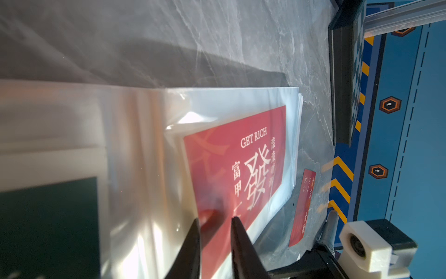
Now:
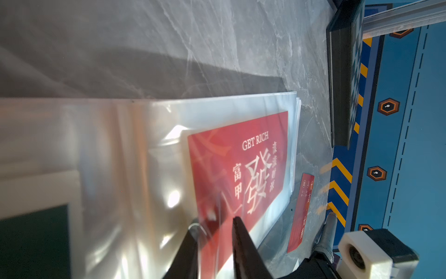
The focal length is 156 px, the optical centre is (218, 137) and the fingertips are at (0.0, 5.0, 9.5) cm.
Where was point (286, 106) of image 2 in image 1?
[288, 101]
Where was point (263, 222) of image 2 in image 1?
[264, 216]
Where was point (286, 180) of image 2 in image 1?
[285, 175]
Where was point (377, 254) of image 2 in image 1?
[377, 241]
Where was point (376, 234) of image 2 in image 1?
[376, 224]
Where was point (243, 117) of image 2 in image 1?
[248, 109]
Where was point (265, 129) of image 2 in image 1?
[268, 122]
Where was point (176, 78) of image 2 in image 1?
[187, 71]
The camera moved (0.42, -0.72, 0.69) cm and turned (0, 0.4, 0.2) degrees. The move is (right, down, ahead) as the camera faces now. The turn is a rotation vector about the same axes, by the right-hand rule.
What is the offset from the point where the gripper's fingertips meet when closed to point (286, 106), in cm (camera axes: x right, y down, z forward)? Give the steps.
Match in image 1: (288, 101)
Lens distortion: small
With the camera's turn undone = (288, 101) rotated by (0, -0.4, -0.2) degrees = (287, 101)
Shift in y = 101 - 106 = -5 px, too small to triangulate
Depth ~ 19.0 cm
Right of the camera ~ 8.3 cm
Down from the camera ~ -3.5 cm
Offset = (right, down, depth) - fingertips = (8.3, -3.5, 19.0) - (0.0, 5.0, 9.5) = (8.3, -8.5, 9.5) cm
Between the fingers? no
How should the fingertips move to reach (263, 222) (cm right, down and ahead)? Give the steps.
Match in image 1: (264, 216)
Lens distortion: small
With the camera's turn undone = (264, 216) rotated by (0, -0.4, -0.2) degrees = (263, 216)
Shift in y = 216 - 222 = -6 px, too small to triangulate
Depth ~ 17.2 cm
Right of the camera ~ 5.1 cm
Down from the camera ~ 8.8 cm
Offset = (right, down, depth) - fingertips = (5.1, 8.8, 17.2) - (0.0, 5.0, 9.5) = (5.1, 3.8, 7.7) cm
Between the fingers? no
